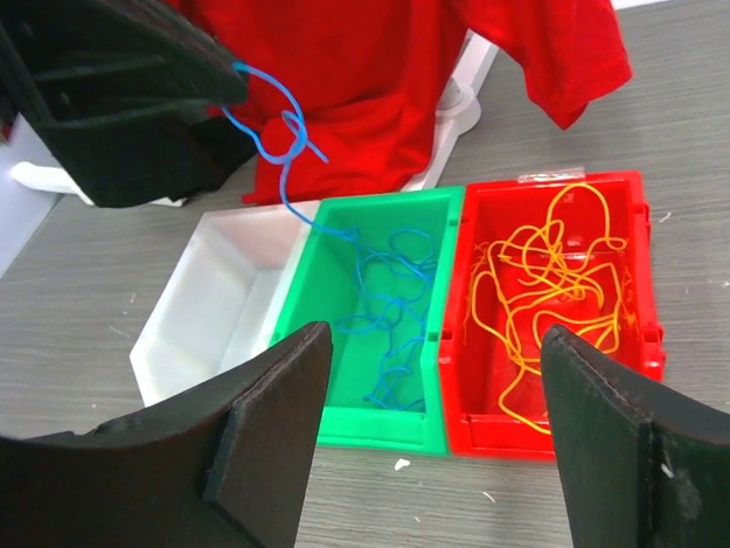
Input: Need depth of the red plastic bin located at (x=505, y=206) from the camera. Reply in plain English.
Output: As far as I can tell, the red plastic bin located at (x=505, y=206) is 366 mm from the camera.
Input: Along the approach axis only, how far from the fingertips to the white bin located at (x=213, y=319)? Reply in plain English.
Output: The along-axis distance from the fingertips to the white bin located at (x=213, y=319) works out to 169 mm.
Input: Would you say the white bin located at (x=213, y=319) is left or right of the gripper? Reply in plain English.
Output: For alignment with the white bin located at (x=213, y=319), the direction of travel is left.
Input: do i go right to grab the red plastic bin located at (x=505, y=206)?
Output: Yes
